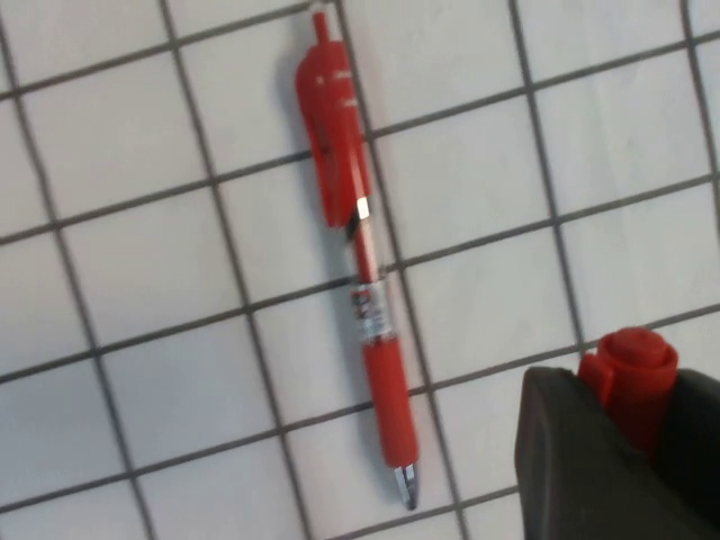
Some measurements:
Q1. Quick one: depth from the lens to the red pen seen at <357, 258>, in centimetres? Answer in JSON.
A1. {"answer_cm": 21.0}

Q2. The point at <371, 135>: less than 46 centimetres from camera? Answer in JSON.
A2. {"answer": true}

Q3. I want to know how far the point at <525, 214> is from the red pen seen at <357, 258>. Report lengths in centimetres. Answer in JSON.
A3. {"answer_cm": 5.5}

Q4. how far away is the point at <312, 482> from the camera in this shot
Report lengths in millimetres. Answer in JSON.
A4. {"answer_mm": 226}

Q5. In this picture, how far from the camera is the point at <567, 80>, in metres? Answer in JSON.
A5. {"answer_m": 0.213}

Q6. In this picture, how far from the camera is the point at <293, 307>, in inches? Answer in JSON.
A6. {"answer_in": 8.6}

